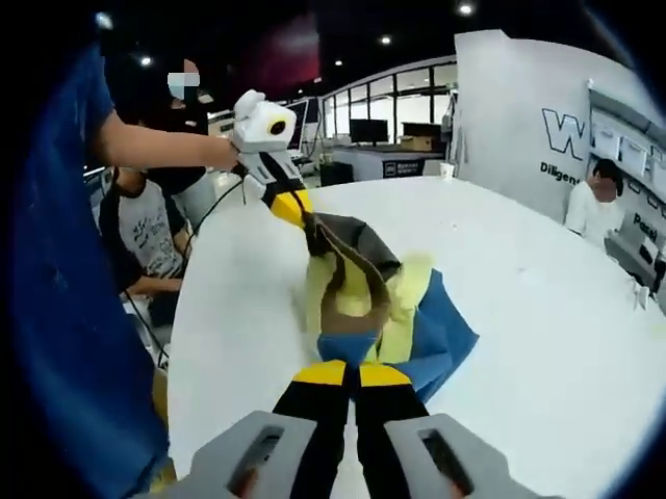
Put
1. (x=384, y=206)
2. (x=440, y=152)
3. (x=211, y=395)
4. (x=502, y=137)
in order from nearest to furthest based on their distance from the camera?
(x=211, y=395), (x=384, y=206), (x=502, y=137), (x=440, y=152)

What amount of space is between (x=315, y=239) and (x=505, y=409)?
293 mm

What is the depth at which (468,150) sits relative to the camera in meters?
2.19

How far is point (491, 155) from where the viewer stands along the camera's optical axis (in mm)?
1990

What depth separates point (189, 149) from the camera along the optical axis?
0.24 meters

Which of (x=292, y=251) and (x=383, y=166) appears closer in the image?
(x=292, y=251)

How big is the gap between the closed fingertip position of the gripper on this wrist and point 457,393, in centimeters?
14.4

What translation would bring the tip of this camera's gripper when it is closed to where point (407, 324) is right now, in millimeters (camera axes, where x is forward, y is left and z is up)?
(102, -55, -16)

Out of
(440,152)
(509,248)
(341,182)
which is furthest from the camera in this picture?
(341,182)

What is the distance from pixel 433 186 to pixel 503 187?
6.540 feet

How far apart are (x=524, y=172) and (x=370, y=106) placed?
154.24 inches

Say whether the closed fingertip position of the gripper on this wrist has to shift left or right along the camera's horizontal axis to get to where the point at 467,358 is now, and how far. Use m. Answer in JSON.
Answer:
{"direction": "right", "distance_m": 0.132}

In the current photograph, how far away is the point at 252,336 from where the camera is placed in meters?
0.25

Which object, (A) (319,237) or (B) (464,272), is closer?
(A) (319,237)

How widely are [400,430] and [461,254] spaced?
1.380ft

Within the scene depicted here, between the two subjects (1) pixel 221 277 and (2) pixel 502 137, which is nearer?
(1) pixel 221 277

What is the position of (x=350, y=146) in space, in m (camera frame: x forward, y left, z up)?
(2.848, -0.048, 1.636)

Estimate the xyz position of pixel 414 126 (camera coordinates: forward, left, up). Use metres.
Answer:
(3.244, -1.198, 2.377)

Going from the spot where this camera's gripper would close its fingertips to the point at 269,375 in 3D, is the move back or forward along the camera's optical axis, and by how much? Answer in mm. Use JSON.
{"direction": "forward", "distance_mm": 79}

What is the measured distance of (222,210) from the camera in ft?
2.29

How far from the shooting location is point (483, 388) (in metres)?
0.18

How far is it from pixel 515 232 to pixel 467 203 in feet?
0.77

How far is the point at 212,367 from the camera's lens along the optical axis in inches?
8.10

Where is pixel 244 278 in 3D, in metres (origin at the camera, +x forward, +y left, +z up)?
(0.356, 0.180, -0.031)

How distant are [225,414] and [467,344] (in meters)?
0.28

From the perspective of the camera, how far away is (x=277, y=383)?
7.88 inches

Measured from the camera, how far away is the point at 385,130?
276.5 cm
